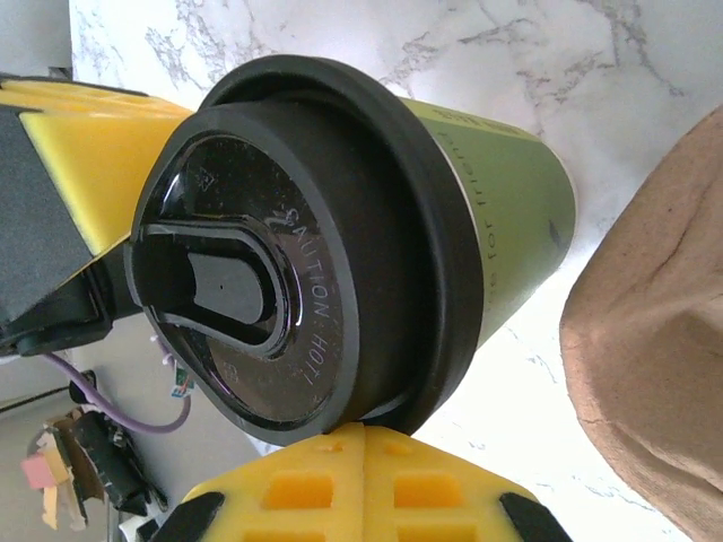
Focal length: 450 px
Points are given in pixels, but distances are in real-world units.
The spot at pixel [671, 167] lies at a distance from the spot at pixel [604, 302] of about 3 cm.
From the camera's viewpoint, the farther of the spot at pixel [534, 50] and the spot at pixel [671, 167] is the spot at pixel [534, 50].
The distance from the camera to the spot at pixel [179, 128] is 9 cm.
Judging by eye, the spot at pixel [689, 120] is 13 cm from the camera.
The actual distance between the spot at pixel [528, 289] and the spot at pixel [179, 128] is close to 10 cm.
